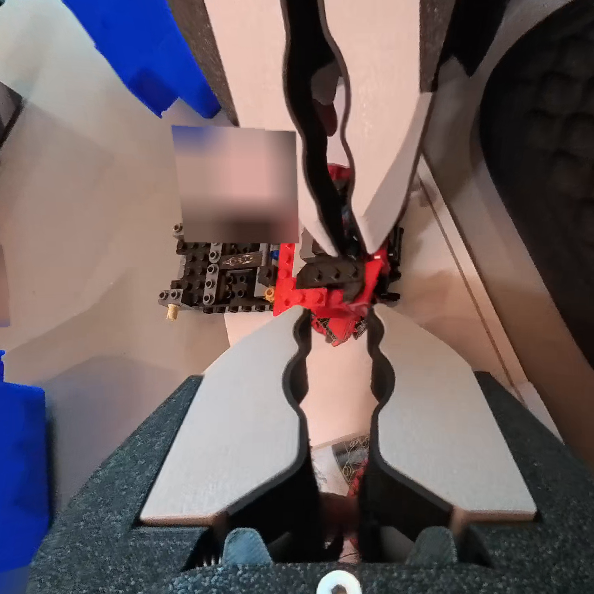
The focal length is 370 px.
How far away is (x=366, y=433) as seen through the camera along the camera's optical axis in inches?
5.98

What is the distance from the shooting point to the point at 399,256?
167 millimetres

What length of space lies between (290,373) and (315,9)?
11.5 centimetres

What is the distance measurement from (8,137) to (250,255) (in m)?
0.345

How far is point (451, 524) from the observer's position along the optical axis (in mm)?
56

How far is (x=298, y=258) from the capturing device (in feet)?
0.578

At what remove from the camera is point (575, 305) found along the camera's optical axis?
0.122m

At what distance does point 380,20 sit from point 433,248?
3.45 inches

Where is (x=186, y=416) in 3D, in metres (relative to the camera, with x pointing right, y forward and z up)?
(-0.024, 0.084, -0.027)

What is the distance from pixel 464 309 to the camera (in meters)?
0.149

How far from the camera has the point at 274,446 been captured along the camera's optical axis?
0.243ft

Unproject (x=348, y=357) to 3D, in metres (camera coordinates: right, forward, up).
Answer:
(0.025, 0.168, -0.029)

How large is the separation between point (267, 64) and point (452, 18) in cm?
5.4

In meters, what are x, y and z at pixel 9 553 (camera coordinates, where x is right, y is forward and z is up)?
(-0.147, 0.200, -0.135)

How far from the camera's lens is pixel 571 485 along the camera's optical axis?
0.058 meters

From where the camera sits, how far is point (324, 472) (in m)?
0.154
